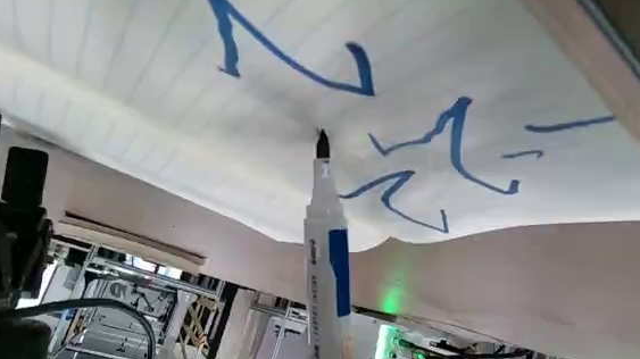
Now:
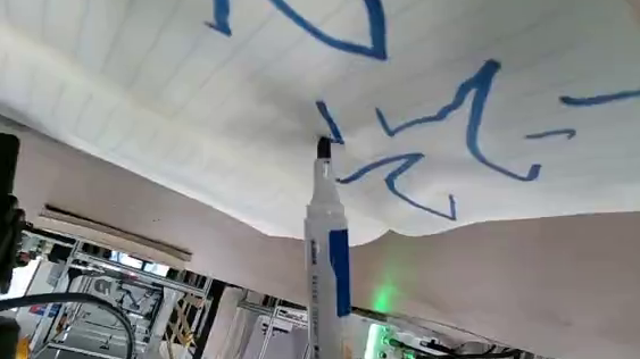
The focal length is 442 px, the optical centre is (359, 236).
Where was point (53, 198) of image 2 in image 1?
[72, 205]
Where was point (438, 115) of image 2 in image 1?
[423, 139]
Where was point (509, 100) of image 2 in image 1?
[483, 128]
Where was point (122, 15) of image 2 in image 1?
[147, 58]
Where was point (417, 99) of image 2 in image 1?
[404, 126]
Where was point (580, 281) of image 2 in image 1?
[574, 282]
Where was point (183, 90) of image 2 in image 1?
[199, 117]
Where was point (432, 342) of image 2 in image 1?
[442, 342]
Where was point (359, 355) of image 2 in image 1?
[370, 355]
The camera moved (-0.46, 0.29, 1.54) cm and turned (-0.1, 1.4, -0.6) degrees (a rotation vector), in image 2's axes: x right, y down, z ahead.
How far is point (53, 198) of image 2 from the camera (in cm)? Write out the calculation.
In image 1: (72, 205)
Lens distortion: small
With the camera's turn undone = (72, 205) rotated by (0.1, -1.4, 0.6) degrees = (57, 201)
Disparity in x = 57 - 53 = 4 px, too small to triangulate
Estimated depth ~ 56.2 cm
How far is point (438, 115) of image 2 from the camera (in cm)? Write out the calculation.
In image 1: (423, 139)
Lens distortion: small
With the camera's turn undone = (423, 139) rotated by (0.1, -1.4, 0.6) degrees = (413, 139)
Disparity in x = 413 - 438 = -25 px
Pixels from centre = 413 - 359 = 54 px
Depth = (focal length * move right - pixels from centre * move ahead) / disparity = (442 * (-0.46) - 54 * 1.54) / (-25) = (-203.32 - 83.16) / (-25) = -286.48 / (-25) = 11.5 cm
